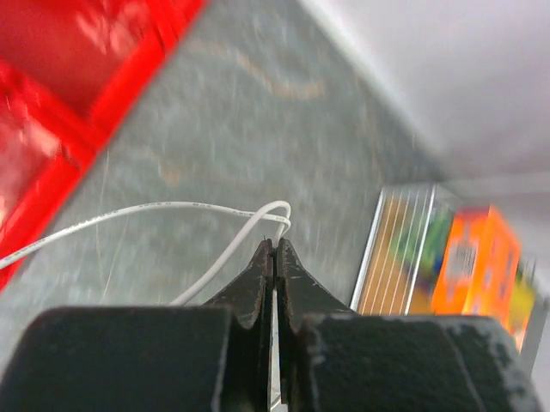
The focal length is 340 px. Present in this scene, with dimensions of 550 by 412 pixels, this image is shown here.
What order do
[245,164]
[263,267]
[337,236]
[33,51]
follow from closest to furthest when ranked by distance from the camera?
1. [263,267]
2. [33,51]
3. [245,164]
4. [337,236]

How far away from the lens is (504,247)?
0.415 meters

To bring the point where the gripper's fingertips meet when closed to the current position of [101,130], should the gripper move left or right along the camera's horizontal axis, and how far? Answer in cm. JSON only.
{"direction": "left", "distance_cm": 13.3}

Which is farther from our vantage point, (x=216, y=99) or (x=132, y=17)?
(x=216, y=99)

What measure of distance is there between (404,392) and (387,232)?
0.445 meters

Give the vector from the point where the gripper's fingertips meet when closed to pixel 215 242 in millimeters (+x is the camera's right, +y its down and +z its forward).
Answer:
(-64, 17, 193)

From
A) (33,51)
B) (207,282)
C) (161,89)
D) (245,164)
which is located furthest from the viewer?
(245,164)

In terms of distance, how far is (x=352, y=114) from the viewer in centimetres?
44.1

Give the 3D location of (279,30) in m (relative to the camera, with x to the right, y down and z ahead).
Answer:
(-0.001, -0.203, 0.384)

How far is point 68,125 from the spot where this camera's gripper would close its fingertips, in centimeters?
18.3

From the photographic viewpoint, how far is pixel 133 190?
0.302 metres

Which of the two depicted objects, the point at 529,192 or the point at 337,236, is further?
the point at 529,192

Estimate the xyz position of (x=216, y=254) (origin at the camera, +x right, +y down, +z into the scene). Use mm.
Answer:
(-65, 49, 343)

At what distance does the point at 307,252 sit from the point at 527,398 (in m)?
0.374

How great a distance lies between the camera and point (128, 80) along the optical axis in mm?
260

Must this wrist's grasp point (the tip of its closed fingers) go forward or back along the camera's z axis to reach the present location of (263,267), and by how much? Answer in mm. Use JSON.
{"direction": "back", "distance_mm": 38}

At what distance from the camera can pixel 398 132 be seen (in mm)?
487

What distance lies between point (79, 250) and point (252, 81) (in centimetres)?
23.7

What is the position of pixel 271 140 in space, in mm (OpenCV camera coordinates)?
(-10, -74, 377)

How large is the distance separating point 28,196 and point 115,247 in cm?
8.4

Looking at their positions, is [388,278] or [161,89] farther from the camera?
[388,278]

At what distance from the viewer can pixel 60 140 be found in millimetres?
231

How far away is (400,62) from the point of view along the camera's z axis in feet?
1.437

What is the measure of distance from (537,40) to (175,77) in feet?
1.205

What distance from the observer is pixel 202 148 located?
1.101 feet

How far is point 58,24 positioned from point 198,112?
129mm

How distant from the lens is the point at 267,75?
0.376 m
